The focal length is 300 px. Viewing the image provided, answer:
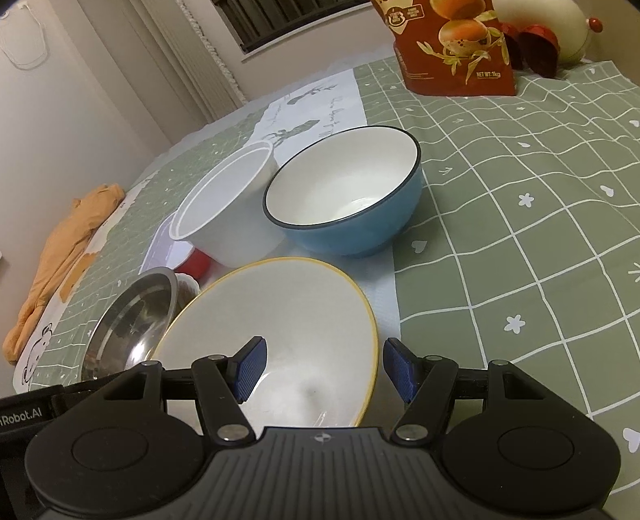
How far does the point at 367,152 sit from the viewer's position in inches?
10.78

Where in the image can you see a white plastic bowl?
(225, 201)

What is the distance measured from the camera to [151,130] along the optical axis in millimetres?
1633

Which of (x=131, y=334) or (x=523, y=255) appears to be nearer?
(x=523, y=255)

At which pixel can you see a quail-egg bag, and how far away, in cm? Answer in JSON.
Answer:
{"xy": [453, 45], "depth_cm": 35.8}

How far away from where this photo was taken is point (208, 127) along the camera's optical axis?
127.7 centimetres

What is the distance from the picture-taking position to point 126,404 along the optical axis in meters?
0.055

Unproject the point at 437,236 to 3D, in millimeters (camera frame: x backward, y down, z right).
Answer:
(-227, -19, 93)

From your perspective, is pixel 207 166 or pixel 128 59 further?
pixel 128 59

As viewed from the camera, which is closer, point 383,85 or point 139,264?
point 139,264

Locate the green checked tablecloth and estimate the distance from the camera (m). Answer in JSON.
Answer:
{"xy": [521, 201], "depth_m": 0.203}

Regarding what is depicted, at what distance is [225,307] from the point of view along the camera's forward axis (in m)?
0.175

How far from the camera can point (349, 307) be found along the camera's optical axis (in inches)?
5.52

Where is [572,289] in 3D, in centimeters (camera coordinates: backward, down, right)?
(-13.8, 1.6, 15.6)

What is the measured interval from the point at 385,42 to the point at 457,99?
5.656 ft

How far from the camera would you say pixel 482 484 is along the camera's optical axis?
0.037m

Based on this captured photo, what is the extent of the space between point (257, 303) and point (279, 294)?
0.050ft

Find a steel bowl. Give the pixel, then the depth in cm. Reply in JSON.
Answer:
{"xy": [127, 317], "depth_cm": 30.5}

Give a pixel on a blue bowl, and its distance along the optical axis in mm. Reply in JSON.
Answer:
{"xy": [347, 192], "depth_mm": 298}

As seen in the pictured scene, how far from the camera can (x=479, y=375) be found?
0.262ft

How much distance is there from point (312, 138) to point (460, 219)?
1.156 ft

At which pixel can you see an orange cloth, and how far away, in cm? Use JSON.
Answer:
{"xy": [62, 249], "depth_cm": 89.3}

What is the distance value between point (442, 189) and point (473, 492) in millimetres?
266
